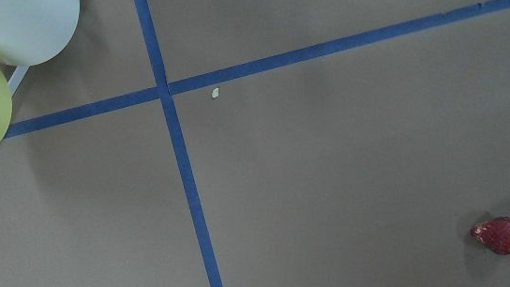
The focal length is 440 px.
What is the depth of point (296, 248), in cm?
35.3
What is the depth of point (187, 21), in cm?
34.1
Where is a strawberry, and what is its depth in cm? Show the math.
Location: (495, 234)
Edge pixels: (491, 219), (491, 249)
Apparent span = 249 - 219 = 30 px
Real span ≈ 2.4 cm
Depth = focal length · real span / apparent span = 440 · 2.4 / 30 = 35.2 cm
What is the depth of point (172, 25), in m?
0.34
